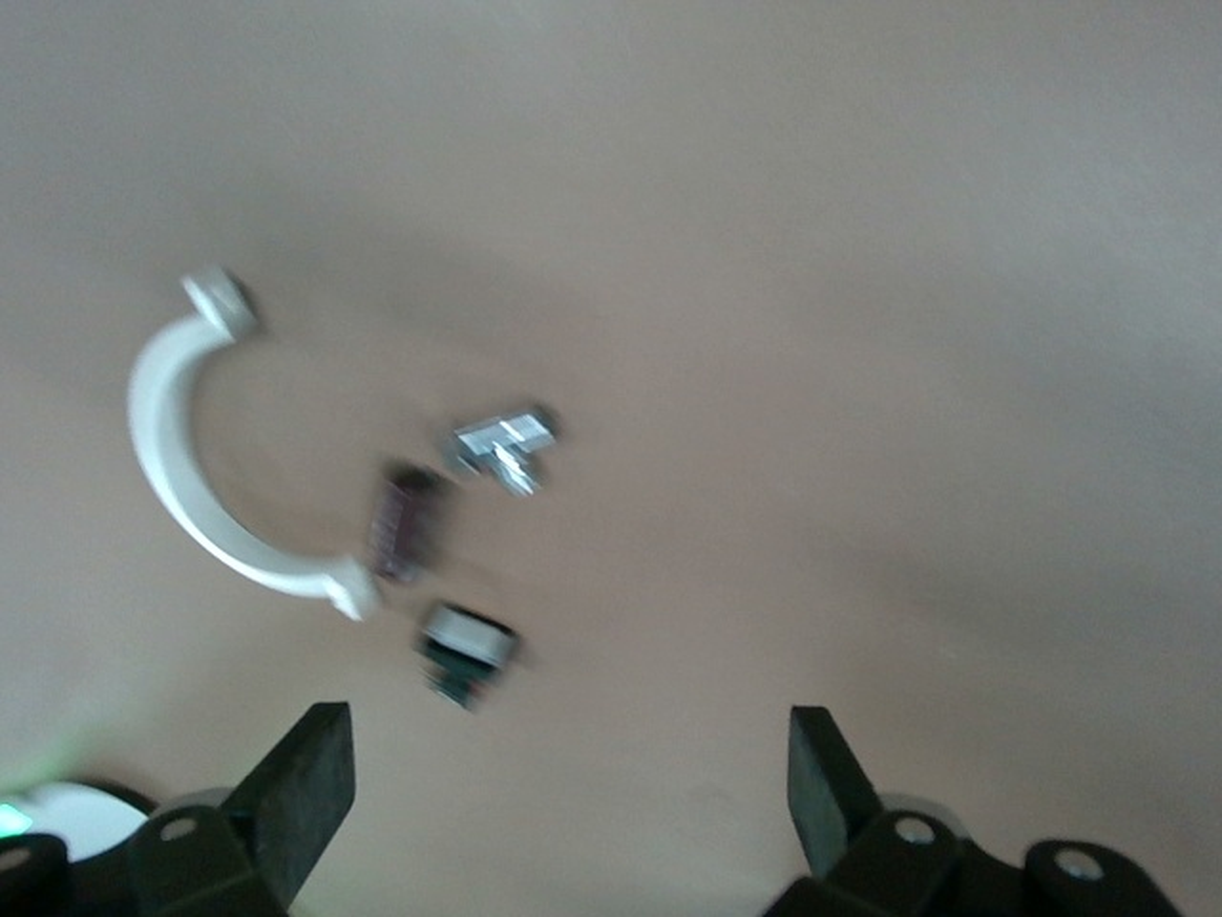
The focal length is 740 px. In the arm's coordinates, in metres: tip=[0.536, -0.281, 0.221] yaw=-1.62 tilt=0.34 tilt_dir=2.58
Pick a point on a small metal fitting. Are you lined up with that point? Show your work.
Small metal fitting: pixel (493, 447)
Where the gripper would land: (672, 423)
Gap right in the image: about -0.089 m
Gap up in the image: about -0.011 m
Image right, in the arm's axes = (cos(yaw), sin(yaw)) = (cos(-1.62), sin(-1.62)) = (-0.049, -0.999)
Image up, in the arm's axes = (-sin(yaw), cos(yaw)) = (0.999, -0.049)
Move = gap right * image right + gap up * image up = -0.089 * (-0.049, -0.999) + (-0.011) * (0.999, -0.049) = (-0.007, 0.089) m
Target = tip + move = (0.536, -0.281) + (-0.007, 0.089) = (0.529, -0.192) m
Distance to move = sqrt((-0.007)^2 + 0.089^2) = 0.089 m
Lined up (within 0.02 m)? 0.089 >= 0.02, so no
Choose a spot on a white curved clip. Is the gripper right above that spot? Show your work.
White curved clip: pixel (172, 358)
Where the gripper would land: (672, 423)
Gap right in the image: about -0.264 m
Gap up in the image: about 0.030 m
Image right, in the arm's axes = (cos(yaw), sin(yaw)) = (cos(-1.62), sin(-1.62)) = (-0.049, -0.999)
Image up, in the arm's axes = (-sin(yaw), cos(yaw)) = (0.999, -0.049)
Move = gap right * image right + gap up * image up = -0.264 * (-0.049, -0.999) + 0.030 * (0.999, -0.049) = (0.043, 0.262) m
Target = tip + move = (0.536, -0.281) + (0.043, 0.262) = (0.579, -0.019) m
Distance to move = sqrt(0.043^2 + 0.262^2) = 0.266 m
Lined up (within 0.02 m)? 0.266 >= 0.02, so no
